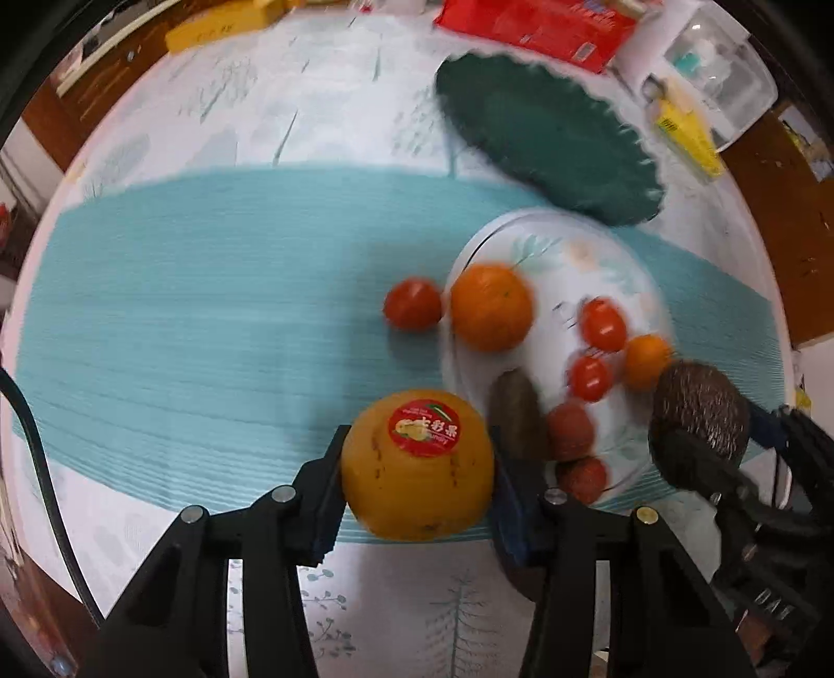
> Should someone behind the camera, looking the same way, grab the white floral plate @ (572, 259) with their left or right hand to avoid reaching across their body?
Right
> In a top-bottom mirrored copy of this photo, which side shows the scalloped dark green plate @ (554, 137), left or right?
Right
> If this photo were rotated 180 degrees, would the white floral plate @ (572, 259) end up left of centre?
Yes
